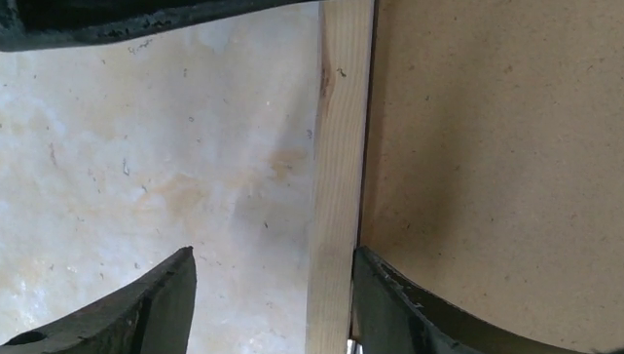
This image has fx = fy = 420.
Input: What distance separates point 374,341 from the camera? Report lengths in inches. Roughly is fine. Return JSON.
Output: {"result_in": 4}
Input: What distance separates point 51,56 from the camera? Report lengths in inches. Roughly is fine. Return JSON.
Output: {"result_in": 7}
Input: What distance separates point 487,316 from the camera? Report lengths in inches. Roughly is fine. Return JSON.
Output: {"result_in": 6}
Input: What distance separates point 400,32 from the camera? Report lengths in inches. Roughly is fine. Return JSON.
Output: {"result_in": 5}
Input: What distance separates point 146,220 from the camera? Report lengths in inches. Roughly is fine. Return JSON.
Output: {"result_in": 7}
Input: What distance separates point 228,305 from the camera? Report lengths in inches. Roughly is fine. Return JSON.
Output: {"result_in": 7}
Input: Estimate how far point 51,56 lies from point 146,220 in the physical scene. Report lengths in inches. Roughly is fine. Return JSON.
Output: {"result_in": 3}
